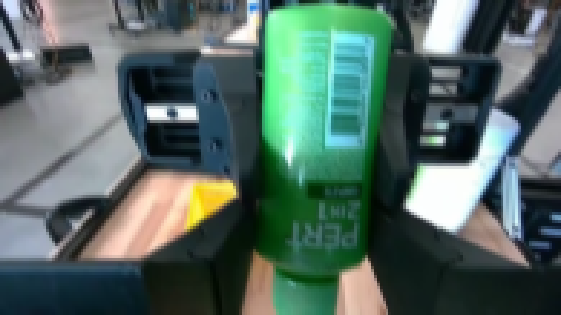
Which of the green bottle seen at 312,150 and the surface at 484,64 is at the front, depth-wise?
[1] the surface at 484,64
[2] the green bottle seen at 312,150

[2] the green bottle seen at 312,150

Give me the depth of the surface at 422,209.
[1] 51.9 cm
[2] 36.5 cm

[1] 51.9 cm

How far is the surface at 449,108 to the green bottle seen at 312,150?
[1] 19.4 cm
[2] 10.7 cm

[2] 10.7 cm

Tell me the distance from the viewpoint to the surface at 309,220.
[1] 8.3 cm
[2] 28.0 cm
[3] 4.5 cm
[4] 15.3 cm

[1] 8.3 cm

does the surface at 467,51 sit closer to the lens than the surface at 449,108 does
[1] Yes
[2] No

[2] No

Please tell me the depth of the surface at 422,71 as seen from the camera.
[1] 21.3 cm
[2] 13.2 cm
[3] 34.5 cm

[2] 13.2 cm

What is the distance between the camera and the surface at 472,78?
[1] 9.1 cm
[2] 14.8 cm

[2] 14.8 cm

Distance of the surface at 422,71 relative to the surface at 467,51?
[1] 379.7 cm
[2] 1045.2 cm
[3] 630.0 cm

[3] 630.0 cm

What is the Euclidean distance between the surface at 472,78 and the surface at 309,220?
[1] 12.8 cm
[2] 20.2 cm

[1] 12.8 cm

